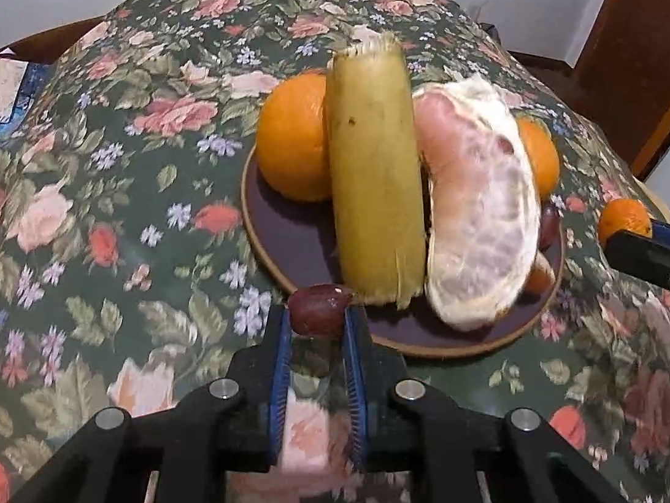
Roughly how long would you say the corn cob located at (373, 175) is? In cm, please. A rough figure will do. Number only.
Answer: 10
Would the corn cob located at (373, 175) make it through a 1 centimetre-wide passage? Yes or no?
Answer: No
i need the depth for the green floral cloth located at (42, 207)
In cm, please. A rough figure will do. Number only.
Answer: 17
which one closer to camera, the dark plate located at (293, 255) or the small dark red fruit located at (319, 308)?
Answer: small dark red fruit
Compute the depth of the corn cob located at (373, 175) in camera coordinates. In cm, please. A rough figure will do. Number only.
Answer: 14
